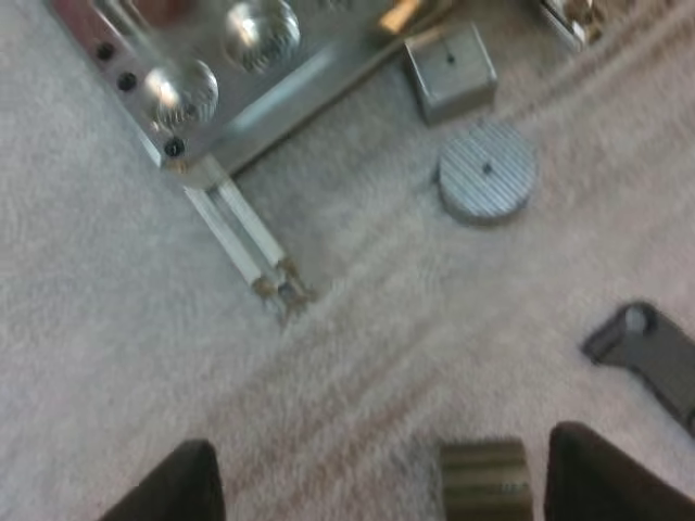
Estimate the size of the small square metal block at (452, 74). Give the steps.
True size ≈ 4.7 cm
Edges: (436, 27), (465, 111)
Size in the image = √((465 - 436)² + (111 - 27)²) = 89 px
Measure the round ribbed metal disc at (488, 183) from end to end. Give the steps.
True size ≈ 5.4 cm
Edges: (488, 123), (488, 223)
Size in the image = 223 - 123 = 100 px
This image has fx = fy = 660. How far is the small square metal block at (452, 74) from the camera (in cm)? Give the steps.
Distance = focal length × true size / size in the image = 660 × 4.7 / 89 = 34.9 cm
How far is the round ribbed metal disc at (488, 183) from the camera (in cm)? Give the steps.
Distance = focal length × true size / size in the image = 660 × 5.4 / 100 = 35.6 cm
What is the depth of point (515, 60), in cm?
38.3
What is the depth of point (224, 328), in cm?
37.3
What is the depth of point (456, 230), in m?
0.368
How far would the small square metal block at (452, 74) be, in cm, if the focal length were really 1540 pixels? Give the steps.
Distance = focal length × true size / size in the image = 1540 × 4.7 / 89 = 81.3 cm
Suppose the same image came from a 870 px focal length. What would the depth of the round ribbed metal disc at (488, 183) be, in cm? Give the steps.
Distance = focal length × true size / size in the image = 870 × 5.4 / 100 = 47.0 cm
